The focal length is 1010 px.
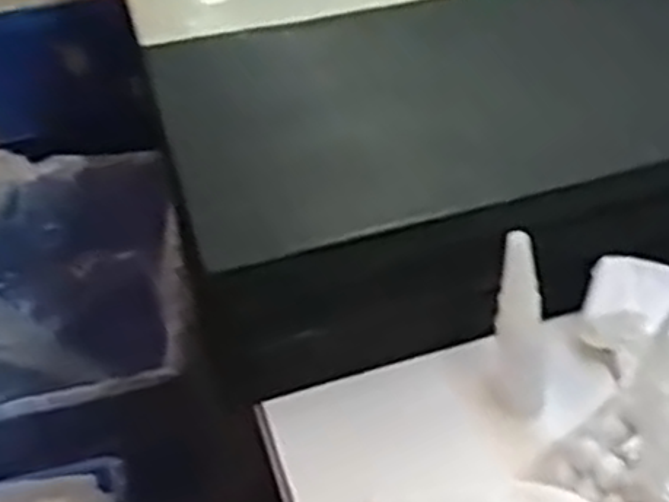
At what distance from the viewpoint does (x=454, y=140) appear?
3.087ft

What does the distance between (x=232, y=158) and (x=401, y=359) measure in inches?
11.97

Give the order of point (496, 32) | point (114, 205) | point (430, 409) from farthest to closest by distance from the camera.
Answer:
point (114, 205), point (496, 32), point (430, 409)

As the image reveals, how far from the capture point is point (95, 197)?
1.454m

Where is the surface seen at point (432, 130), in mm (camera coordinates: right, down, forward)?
(88, -108, 909)

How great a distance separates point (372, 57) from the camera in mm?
855

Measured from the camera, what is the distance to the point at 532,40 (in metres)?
0.935

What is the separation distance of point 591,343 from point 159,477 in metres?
0.682

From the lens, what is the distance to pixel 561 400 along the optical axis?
0.593m

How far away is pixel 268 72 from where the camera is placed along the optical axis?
0.808 m

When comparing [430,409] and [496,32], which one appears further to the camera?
[496,32]

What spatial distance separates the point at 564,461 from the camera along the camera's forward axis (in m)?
0.513

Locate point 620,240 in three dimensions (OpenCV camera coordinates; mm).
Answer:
(193, -6, 665)

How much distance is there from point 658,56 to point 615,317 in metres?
0.543

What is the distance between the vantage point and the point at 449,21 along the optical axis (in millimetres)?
916

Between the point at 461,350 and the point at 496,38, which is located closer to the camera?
the point at 461,350

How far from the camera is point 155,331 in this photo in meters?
1.438

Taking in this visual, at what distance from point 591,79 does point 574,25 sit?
5.6 centimetres

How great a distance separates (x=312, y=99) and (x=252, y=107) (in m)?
0.060

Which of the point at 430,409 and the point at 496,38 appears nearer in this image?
the point at 430,409

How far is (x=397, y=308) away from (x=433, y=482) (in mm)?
111

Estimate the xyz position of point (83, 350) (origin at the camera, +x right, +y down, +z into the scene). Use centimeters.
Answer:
(-31.6, 12.7, 143.4)

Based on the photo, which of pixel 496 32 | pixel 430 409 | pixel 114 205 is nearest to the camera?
pixel 430 409
